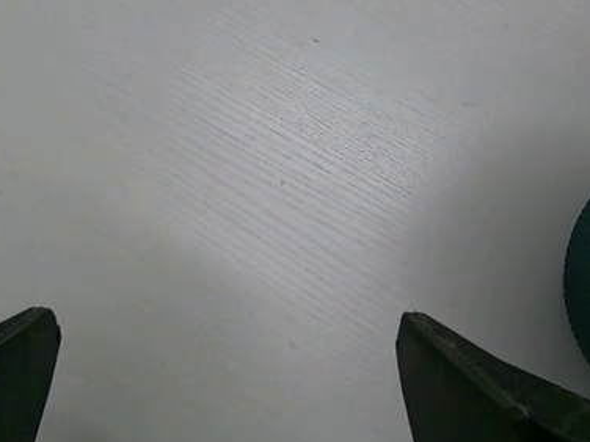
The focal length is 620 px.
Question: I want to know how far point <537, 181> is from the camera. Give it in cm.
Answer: 38.2 cm

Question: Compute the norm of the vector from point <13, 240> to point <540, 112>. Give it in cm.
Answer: 31.7 cm

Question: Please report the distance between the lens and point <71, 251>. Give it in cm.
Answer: 33.5 cm

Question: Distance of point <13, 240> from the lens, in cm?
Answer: 33.0 cm

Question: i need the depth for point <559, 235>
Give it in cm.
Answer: 38.2 cm

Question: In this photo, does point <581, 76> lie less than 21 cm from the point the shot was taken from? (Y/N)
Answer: N

